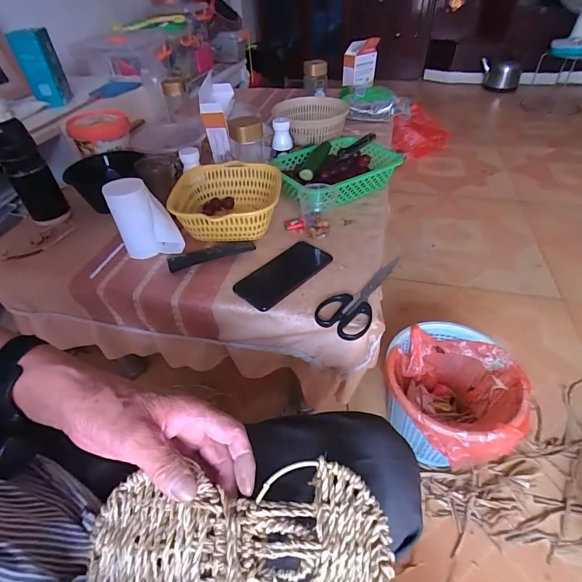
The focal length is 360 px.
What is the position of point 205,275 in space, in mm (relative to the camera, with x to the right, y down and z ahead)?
(-141, -27, 579)

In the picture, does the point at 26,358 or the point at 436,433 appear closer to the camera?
the point at 26,358

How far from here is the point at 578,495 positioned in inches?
28.70

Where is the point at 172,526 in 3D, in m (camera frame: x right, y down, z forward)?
(-0.088, 0.175, 0.273)

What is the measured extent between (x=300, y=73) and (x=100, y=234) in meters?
1.95

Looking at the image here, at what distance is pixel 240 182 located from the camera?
0.72m

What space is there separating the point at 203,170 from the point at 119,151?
0.24m

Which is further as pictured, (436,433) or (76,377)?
(436,433)

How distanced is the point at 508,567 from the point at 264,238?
72.0 centimetres

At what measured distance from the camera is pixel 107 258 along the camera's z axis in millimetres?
620

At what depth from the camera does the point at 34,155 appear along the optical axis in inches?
25.28

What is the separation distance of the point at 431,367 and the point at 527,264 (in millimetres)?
642

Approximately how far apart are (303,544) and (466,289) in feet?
3.47

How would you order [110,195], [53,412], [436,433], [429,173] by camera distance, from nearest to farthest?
[53,412], [110,195], [436,433], [429,173]

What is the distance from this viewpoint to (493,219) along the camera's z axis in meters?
1.38

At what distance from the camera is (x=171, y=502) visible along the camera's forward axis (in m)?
0.28

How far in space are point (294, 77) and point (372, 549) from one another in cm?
247.6

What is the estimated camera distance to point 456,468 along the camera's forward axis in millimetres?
769

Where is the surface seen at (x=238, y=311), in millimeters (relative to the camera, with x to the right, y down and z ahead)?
(-79, 29, 535)

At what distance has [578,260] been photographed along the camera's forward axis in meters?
1.17

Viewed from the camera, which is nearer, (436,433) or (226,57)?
(436,433)

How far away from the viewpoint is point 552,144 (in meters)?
1.75

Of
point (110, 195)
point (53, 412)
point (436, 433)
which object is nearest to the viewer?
point (53, 412)
